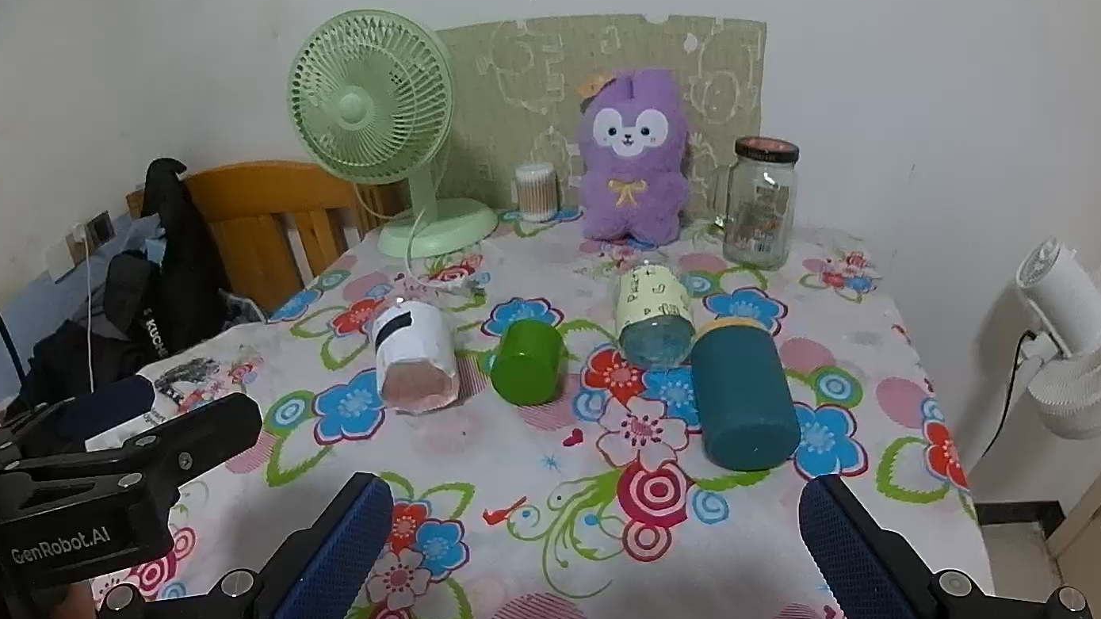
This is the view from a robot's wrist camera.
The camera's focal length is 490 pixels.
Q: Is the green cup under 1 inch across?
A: No.
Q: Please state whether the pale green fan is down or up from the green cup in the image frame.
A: Up.
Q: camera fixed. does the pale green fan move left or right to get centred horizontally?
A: Right.
